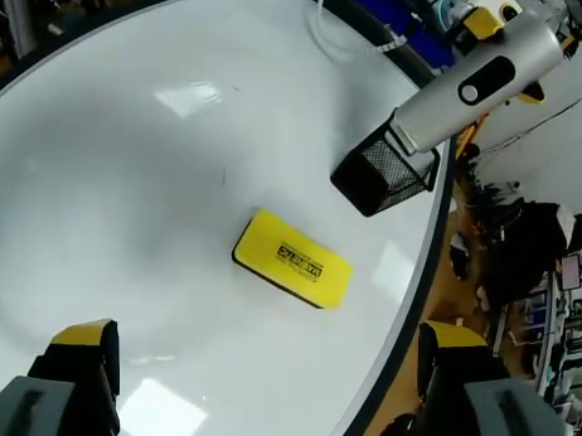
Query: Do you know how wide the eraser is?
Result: around 5.1 centimeters
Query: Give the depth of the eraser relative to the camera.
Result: around 22.4 centimeters
